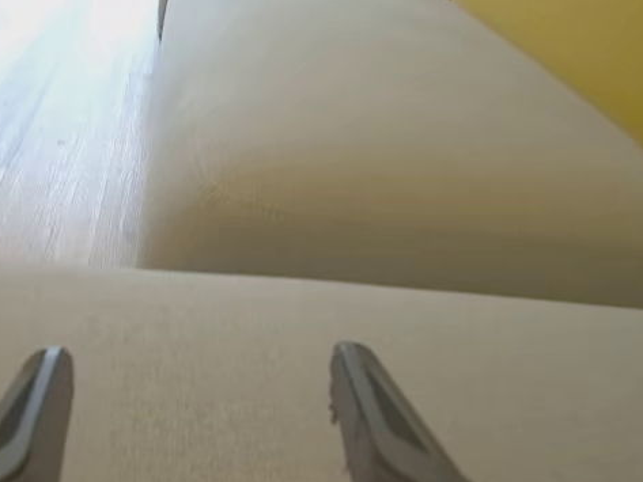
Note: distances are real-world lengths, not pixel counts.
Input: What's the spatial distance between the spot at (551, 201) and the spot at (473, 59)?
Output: Roughly 38.7 centimetres in a straight line.
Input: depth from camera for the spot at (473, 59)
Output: Estimated at 98.7 centimetres.
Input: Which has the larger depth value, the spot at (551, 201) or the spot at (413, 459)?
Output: The spot at (551, 201) sits farther back.
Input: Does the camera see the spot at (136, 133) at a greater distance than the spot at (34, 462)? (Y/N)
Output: Y
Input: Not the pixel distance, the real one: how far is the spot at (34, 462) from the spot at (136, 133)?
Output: Looks like 139.5 centimetres.
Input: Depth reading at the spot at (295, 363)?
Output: About 33.3 centimetres.
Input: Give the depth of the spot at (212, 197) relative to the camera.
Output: 58.1 centimetres, roughly.
